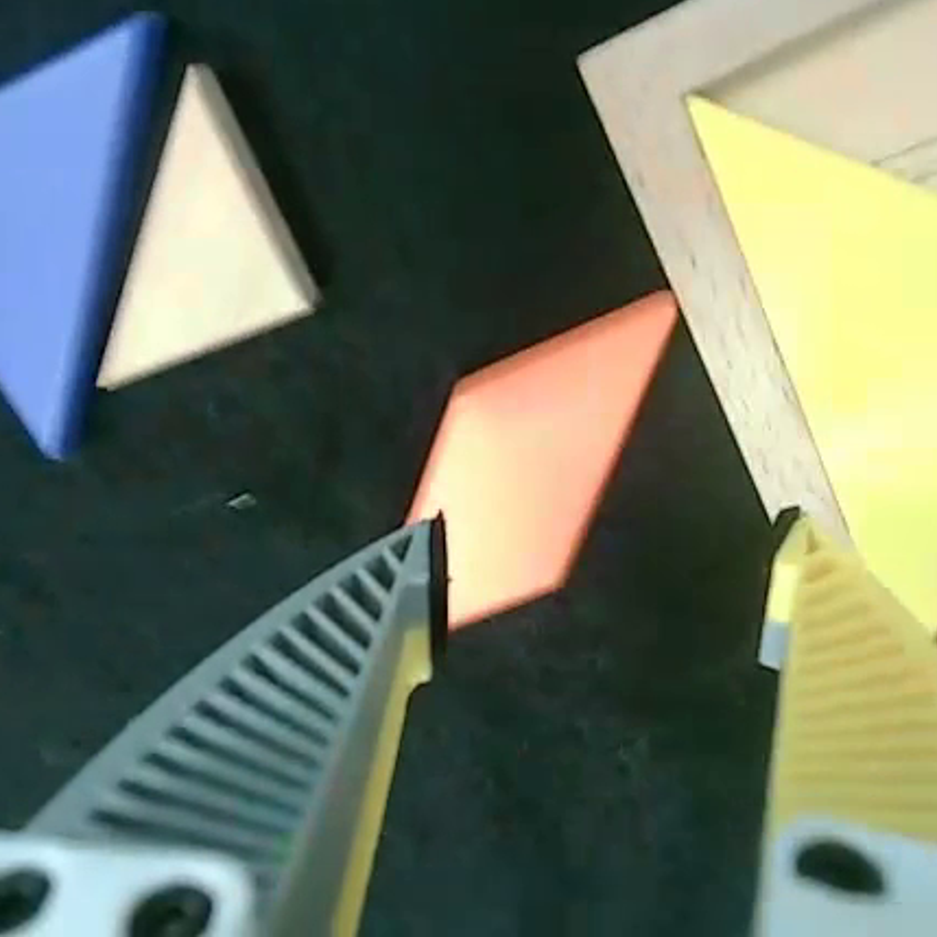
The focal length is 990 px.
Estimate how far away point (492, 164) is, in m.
0.14
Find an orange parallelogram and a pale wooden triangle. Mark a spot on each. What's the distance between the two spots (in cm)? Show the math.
Orange parallelogram: pixel (540, 446), depth ≈ 15.1 cm
Pale wooden triangle: pixel (202, 250), depth ≈ 13.7 cm
Difference in the image plane ≈ 5.5 cm
Depth difference = 15.1 − 13.7 = 1.4 cm
Straight-line distance = √(difference in the image plane² + depth difference²) = √(5.5² + 1.4²) = 5.7 cm
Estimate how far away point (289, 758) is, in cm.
8.7
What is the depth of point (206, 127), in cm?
13.2
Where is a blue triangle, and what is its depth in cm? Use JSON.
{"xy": [5, 217], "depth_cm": 13.6}
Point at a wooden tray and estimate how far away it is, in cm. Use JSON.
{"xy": [693, 217], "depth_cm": 13.5}
